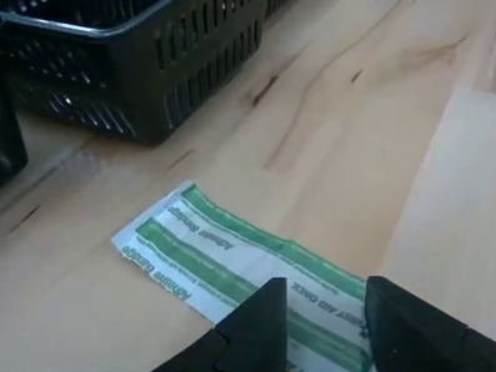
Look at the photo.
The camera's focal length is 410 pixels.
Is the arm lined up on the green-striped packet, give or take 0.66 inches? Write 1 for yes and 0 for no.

0

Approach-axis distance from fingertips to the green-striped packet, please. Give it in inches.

around 0.8 inches

